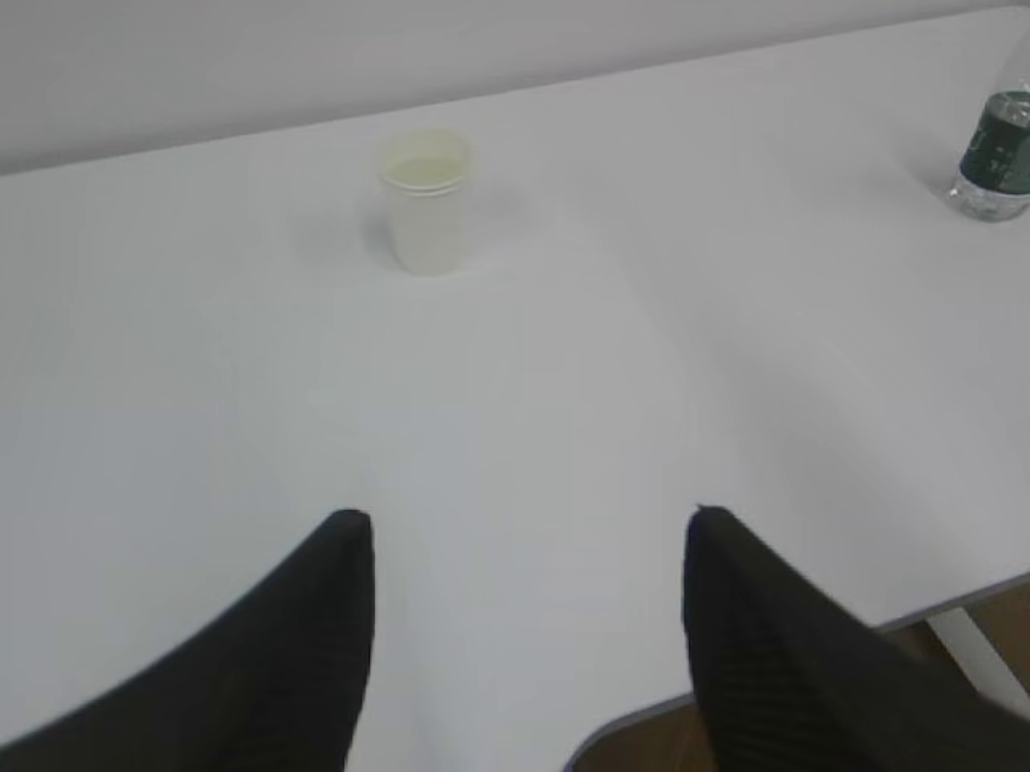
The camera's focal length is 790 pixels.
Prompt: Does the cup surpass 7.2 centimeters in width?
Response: no

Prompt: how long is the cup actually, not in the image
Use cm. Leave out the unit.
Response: 9.9

